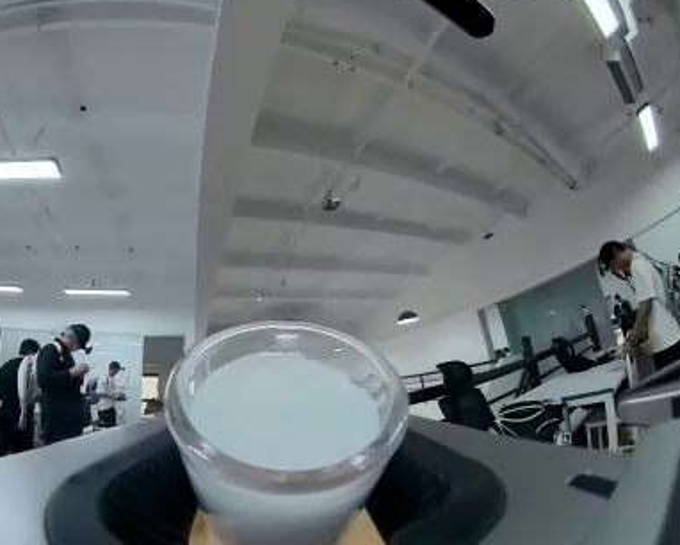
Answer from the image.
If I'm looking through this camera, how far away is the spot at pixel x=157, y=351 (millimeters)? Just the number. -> 4706
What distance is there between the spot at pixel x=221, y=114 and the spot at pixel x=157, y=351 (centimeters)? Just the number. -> 558.4
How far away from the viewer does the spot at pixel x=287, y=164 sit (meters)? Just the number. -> 3.245
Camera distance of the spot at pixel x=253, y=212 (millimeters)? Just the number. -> 3817
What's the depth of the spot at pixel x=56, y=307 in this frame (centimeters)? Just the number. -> 367.4
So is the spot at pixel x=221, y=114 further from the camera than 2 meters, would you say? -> no
